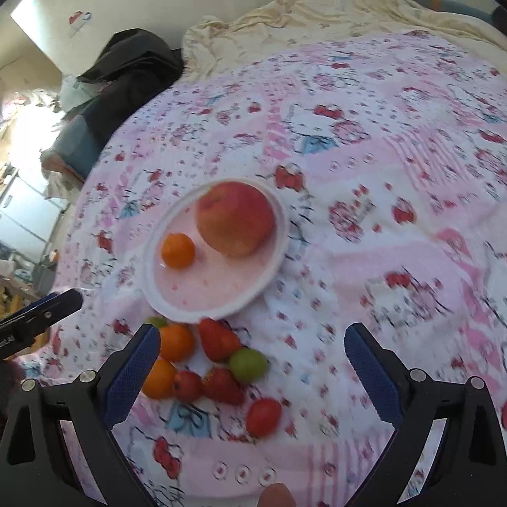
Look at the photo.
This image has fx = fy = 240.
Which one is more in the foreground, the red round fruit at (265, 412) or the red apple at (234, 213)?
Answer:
the red round fruit
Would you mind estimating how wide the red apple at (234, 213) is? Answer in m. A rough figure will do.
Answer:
0.08 m
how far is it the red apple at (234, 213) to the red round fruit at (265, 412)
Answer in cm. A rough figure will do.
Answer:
18 cm
